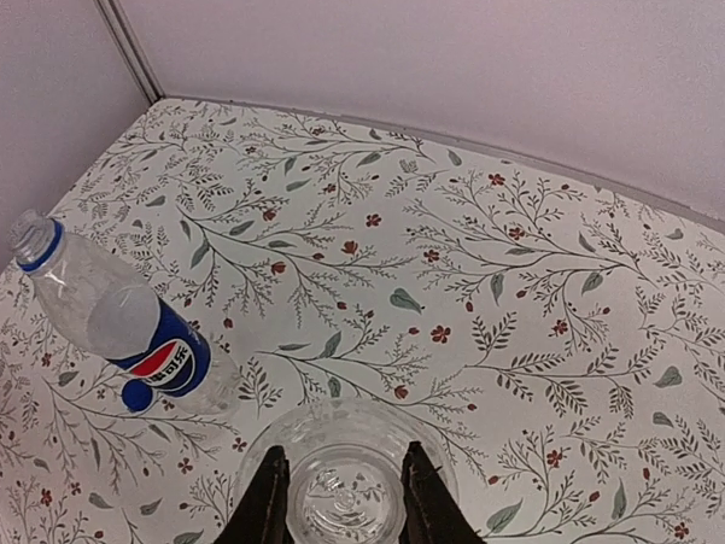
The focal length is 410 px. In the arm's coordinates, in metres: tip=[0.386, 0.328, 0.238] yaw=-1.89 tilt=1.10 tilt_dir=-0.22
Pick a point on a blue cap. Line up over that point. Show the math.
Blue cap: pixel (136, 393)
Going straight down, the gripper lands at: (401, 498)
Error right in the picture ≈ -0.238 m
Error up in the picture ≈ 0.088 m
Picture right, in the arm's axes = (cos(yaw), sin(yaw)) = (cos(-1.89), sin(-1.89)) = (-0.314, -0.949)
Picture up, in the arm's axes = (-sin(yaw), cos(yaw)) = (0.949, -0.314)
Move = error right * picture right + error up * picture up = -0.238 * (-0.314, -0.949) + 0.088 * (0.949, -0.314) = (0.158, 0.198) m
Target = tip + move = (0.386, 0.328) + (0.158, 0.198) = (0.544, 0.526) m
Length of the move = sqrt(0.158^2 + 0.198^2) = 0.253 m
Lined up before the move (within 0.02 m)? 0.253 >= 0.02, so no
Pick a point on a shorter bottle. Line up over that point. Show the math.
Shorter bottle: pixel (95, 299)
Going straight down, the gripper lands at: (401, 498)
Error right in the picture ≈ -0.136 m
Error up in the picture ≈ 0.080 m
Picture right, in the arm's axes = (cos(yaw), sin(yaw)) = (cos(-1.89), sin(-1.89)) = (-0.314, -0.949)
Picture up, in the arm's axes = (-sin(yaw), cos(yaw)) = (0.949, -0.314)
Move = error right * picture right + error up * picture up = -0.136 * (-0.314, -0.949) + 0.080 * (0.949, -0.314) = (0.119, 0.104) m
Target = tip + move = (0.386, 0.328) + (0.119, 0.104) = (0.505, 0.432) m
Length of the move = sqrt(0.119^2 + 0.104^2) = 0.158 m
Lined up before the move (within 0.02 m)? 0.158 >= 0.02, so no
